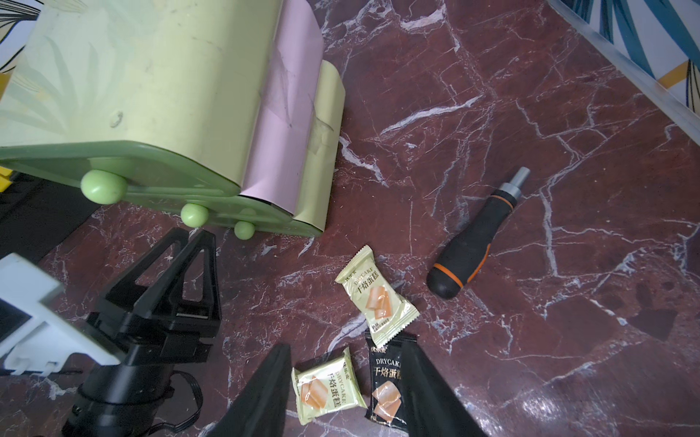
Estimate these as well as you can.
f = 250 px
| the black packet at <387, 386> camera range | 243 millimetres |
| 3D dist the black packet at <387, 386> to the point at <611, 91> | 375 millimetres |
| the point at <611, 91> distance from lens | 263 millimetres |
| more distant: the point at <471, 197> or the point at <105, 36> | the point at <471, 197> |
